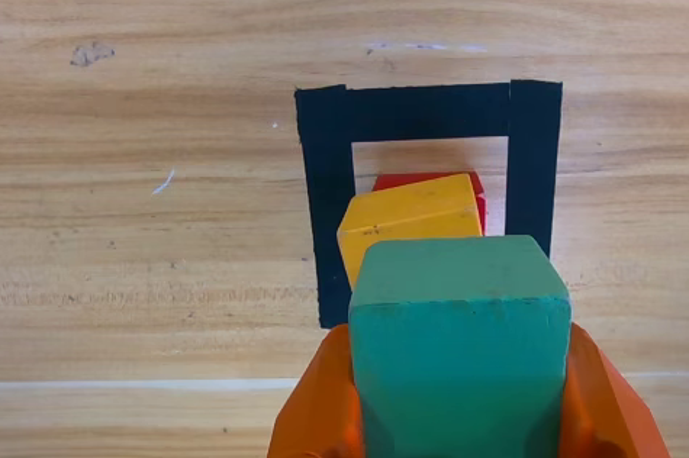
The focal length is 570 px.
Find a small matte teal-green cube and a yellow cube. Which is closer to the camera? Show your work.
Small matte teal-green cube: at (461, 322), depth ≈ 10.7 cm
Yellow cube: at (432, 209), depth ≈ 16.5 cm
Compare the depths: 10.7 < 16.5
Answer: small matte teal-green cube
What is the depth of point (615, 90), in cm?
21.8
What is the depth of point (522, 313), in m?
0.11
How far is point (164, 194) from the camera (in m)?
0.24
